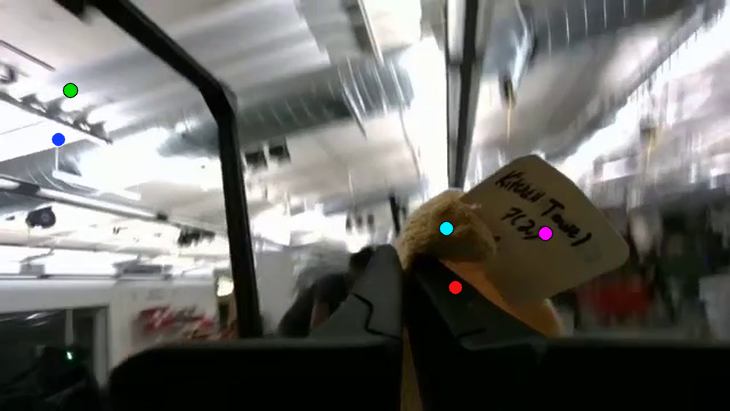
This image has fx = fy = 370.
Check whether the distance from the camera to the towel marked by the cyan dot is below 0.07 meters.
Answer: no
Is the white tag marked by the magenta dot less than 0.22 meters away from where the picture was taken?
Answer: yes
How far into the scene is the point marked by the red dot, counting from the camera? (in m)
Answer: ~0.078 meters
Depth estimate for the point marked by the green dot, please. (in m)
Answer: ~2.092 meters
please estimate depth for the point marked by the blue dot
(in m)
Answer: ~2.333 meters
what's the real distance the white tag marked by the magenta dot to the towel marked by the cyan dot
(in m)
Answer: ~0.033 meters
